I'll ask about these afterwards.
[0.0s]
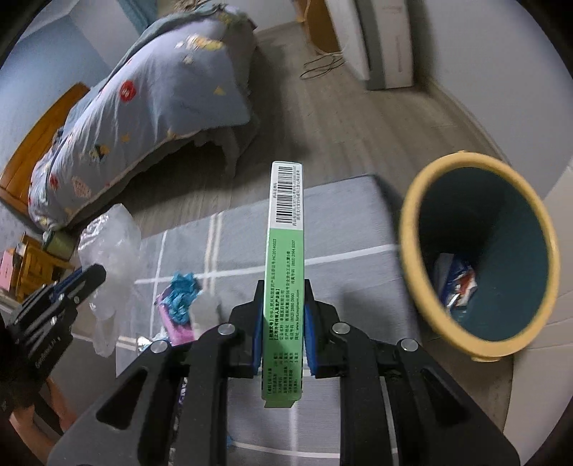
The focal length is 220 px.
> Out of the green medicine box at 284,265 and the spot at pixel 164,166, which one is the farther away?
spot at pixel 164,166
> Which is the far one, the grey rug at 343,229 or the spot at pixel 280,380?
grey rug at 343,229
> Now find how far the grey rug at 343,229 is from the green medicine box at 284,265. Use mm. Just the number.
179
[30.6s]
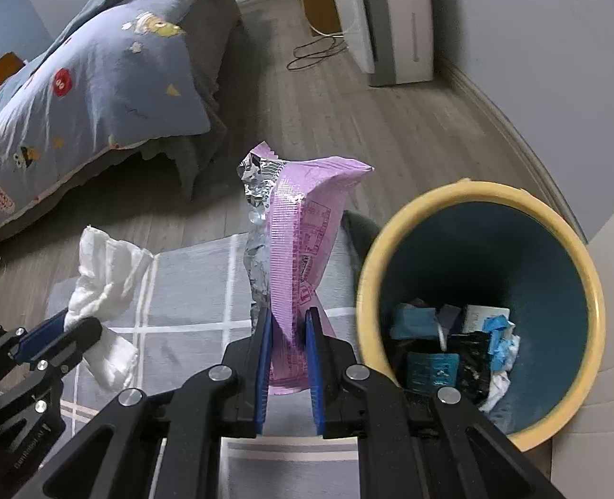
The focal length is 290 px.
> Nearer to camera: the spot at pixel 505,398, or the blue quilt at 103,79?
spot at pixel 505,398
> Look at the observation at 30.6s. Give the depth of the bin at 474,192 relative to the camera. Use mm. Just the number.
263
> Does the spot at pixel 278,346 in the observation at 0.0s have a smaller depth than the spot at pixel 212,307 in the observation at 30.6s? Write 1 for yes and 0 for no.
1
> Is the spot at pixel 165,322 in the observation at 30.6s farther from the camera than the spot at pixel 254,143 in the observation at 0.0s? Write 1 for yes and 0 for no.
0
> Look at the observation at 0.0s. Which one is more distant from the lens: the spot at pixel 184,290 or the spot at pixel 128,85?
spot at pixel 128,85
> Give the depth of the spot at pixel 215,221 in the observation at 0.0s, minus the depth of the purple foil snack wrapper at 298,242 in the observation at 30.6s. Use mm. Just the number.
235
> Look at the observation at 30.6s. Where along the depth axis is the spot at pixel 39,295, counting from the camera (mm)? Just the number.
717
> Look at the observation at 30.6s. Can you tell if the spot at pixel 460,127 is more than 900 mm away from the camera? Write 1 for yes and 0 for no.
0
